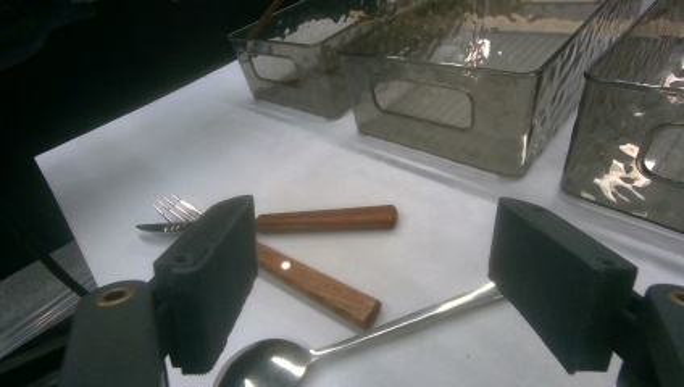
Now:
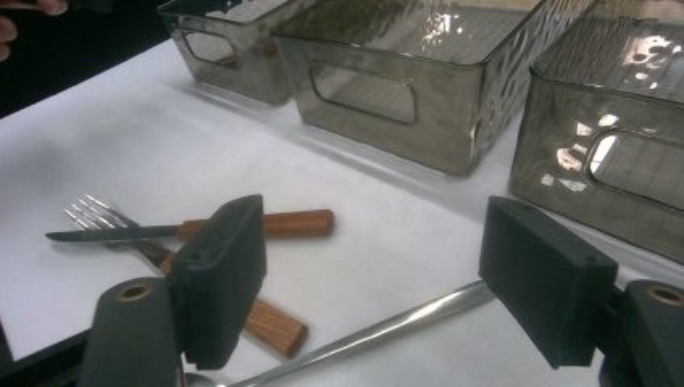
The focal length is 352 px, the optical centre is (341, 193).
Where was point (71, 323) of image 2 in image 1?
hidden
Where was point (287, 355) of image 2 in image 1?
[364, 325]
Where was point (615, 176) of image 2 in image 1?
[671, 169]
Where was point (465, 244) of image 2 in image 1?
hidden
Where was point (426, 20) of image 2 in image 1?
[468, 44]
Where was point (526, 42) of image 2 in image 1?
[575, 56]
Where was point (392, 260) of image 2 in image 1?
[454, 249]
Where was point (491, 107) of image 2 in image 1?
[542, 114]
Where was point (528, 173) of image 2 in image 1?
[580, 172]
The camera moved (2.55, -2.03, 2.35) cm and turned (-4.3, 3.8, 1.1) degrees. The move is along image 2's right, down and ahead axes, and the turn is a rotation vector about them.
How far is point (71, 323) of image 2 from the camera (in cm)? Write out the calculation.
Match in image 1: hidden, so can't triangulate
Estimated depth ≈ 20.0 cm
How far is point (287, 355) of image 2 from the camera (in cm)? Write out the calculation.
Match in image 1: (364, 325)
Lens distortion: small
Without the rotation = (364, 325) rotated by (4.3, -3.8, -1.1) degrees = (343, 295)
Parallax in y = 295 - 355 = -60 px
Pixels from centre = 295 - 193 = 102 px
Depth = (focal length * move down - pixels from centre * move ahead) / parallax = (352 * (-2.03) - 102 * 2.35) / (-60) = (-714.56 - 239.7) / (-60) = -954.26 / (-60) = 15.9 cm
